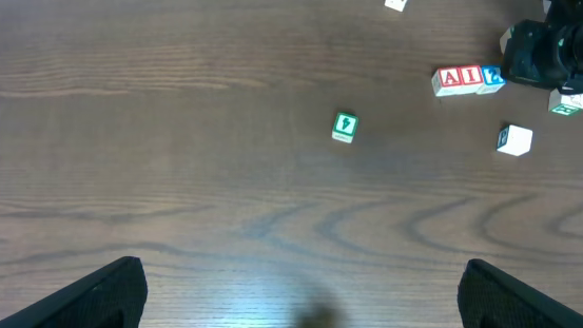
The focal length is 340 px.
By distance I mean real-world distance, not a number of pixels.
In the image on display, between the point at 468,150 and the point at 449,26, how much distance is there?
0.663ft

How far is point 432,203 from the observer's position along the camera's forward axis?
465 mm

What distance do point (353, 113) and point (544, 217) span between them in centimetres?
29.2

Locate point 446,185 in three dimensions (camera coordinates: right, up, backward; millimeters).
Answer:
(214, -29, -470)

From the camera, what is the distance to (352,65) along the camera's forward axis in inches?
20.56

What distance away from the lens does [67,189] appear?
51.0 centimetres

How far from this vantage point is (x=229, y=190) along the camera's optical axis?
1.611 feet

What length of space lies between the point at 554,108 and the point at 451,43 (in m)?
0.171

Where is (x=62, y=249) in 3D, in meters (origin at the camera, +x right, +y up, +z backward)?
(-0.323, -0.121, -0.490)

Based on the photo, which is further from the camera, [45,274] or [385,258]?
[45,274]

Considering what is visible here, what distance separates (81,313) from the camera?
0.235ft

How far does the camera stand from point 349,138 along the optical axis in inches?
18.80

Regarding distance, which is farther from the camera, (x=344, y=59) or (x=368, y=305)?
(x=344, y=59)

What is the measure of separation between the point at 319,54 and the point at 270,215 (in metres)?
0.259

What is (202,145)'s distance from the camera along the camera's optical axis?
0.510 meters

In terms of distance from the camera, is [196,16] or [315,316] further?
[196,16]

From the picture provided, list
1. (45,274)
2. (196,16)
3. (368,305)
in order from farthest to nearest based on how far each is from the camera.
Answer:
(196,16), (45,274), (368,305)

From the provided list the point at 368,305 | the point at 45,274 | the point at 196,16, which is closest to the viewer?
the point at 368,305

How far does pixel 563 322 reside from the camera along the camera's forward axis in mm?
60

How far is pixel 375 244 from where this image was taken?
45.9 cm

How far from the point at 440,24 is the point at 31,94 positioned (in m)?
0.665

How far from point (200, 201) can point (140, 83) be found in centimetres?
21.8

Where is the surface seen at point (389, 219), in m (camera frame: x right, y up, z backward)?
(0.133, -0.076, -0.465)
